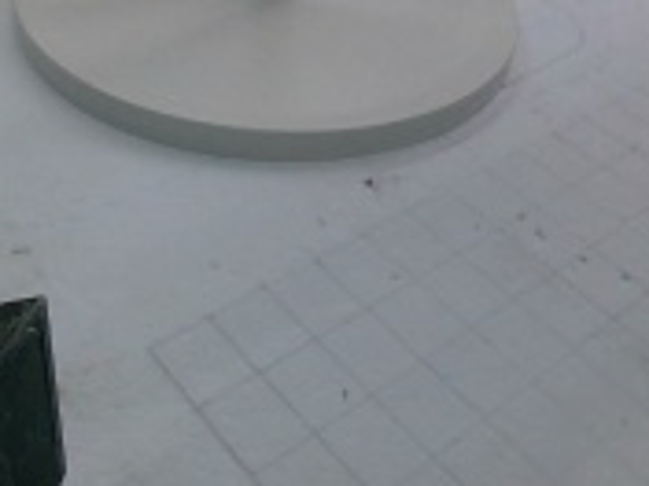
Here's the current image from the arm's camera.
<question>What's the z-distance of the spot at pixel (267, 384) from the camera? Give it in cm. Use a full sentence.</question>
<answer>From the viewpoint of this photo, the spot at pixel (267, 384) is 21.2 cm away.</answer>
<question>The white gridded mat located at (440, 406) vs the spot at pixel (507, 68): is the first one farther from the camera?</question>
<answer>no</answer>
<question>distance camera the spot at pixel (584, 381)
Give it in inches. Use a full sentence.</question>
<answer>The z-distance from the camera to the spot at pixel (584, 381) is 8.8 in.</answer>
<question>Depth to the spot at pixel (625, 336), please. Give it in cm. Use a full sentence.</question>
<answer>The estimated depth of the spot at pixel (625, 336) from the camera is 23.5 cm.</answer>
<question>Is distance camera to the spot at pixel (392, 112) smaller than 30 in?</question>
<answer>yes</answer>
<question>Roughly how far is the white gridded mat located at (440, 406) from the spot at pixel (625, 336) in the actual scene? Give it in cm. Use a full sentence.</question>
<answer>The actual distance between the white gridded mat located at (440, 406) and the spot at pixel (625, 336) is close to 6.5 cm.</answer>
